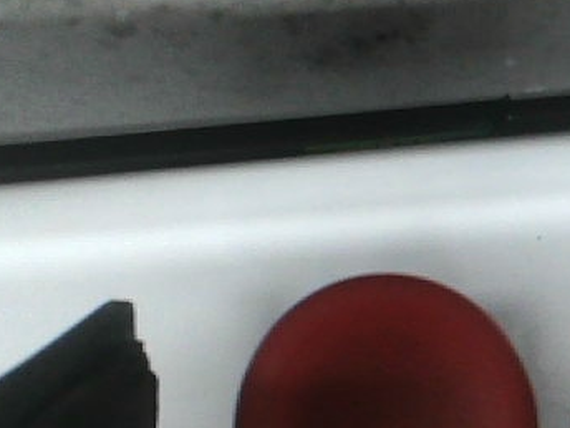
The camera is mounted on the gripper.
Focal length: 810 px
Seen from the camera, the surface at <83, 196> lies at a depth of 195 mm.
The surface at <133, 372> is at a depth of 103 mm.
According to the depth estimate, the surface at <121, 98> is 126 mm from the camera.
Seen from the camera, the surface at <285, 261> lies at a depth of 186 mm.
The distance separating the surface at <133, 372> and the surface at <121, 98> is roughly 44 mm.
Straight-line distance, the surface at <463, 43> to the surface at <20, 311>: 123 mm.
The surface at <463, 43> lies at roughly 110 mm from the camera.
